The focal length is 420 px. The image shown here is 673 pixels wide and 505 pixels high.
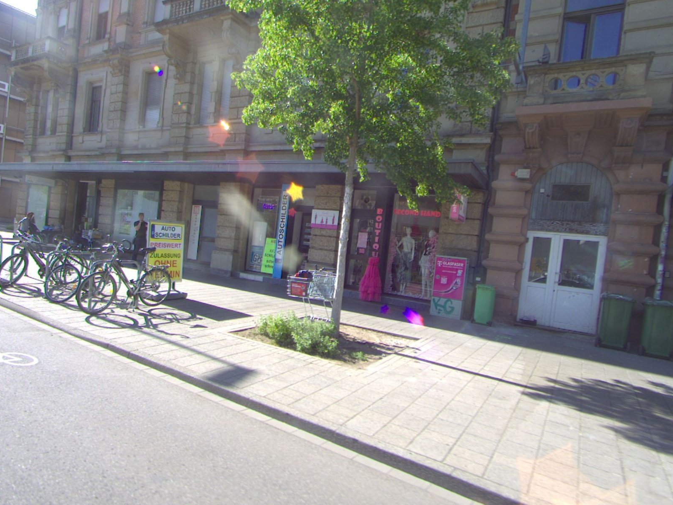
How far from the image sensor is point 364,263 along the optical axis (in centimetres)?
1353

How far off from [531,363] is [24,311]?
8.10 m

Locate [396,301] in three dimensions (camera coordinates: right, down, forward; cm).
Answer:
(160, 127, 1115)

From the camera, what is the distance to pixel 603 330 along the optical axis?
26.7 ft

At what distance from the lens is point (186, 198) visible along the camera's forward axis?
1570 centimetres

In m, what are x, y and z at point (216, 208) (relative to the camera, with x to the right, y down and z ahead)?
(-4.41, -1.57, 15.33)

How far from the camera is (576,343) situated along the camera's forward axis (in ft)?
27.7

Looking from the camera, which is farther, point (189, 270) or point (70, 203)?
point (70, 203)

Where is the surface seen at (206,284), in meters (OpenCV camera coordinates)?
(-3.67, 0.87, 11.72)

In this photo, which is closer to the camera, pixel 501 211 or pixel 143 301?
pixel 143 301

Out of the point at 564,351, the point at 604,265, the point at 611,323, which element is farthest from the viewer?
the point at 604,265

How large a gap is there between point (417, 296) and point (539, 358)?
4.80 meters

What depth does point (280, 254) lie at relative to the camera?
43.2 feet

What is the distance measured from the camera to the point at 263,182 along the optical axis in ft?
42.7

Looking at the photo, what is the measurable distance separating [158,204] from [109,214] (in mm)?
3218

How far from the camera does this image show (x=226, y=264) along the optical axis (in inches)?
556

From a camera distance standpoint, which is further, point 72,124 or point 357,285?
point 72,124

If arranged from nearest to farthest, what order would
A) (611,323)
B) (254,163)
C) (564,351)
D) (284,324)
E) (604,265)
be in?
(284,324)
(564,351)
(611,323)
(604,265)
(254,163)

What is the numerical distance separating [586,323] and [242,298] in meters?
7.81

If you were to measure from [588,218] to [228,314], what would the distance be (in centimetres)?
796

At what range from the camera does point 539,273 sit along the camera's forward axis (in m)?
9.65

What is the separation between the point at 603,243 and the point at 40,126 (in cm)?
2502

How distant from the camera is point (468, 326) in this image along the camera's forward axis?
9.08 metres
